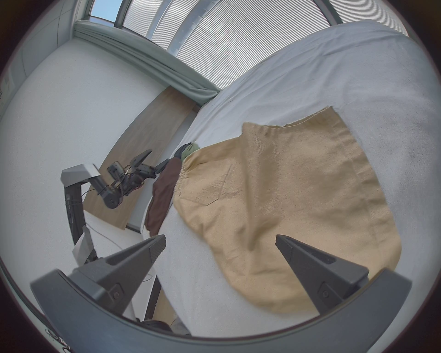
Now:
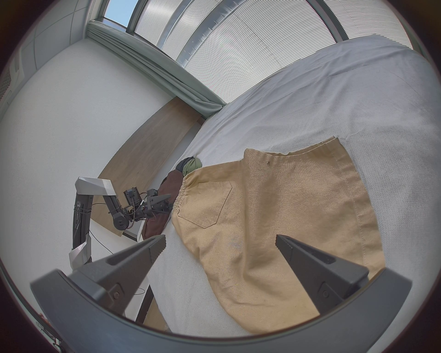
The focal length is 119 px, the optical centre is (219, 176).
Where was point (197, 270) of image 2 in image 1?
[201, 248]
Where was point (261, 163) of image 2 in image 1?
[258, 134]
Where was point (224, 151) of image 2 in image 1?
[222, 132]
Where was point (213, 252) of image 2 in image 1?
[216, 226]
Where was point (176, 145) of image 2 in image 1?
[173, 134]
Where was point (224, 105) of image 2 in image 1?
[219, 91]
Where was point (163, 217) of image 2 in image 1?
[165, 203]
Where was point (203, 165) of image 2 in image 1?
[202, 147]
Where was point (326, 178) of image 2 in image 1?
[324, 143]
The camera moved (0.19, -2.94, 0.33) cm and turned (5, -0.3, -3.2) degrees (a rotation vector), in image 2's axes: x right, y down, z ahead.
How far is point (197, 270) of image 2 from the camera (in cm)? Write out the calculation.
Match in image 1: (201, 248)
Lens distortion: too large to triangulate
Depth by eye ~ 20.4 cm
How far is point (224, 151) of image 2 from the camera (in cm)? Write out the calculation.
Match in image 1: (222, 132)
Lens distortion: small
Without the rotation = (222, 132) rotated by (-5, 0.3, 3.2) degrees = (225, 144)
Disparity in y = 144 - 151 = -7 px, too small to triangulate
Depth by eye ~ 43.8 cm
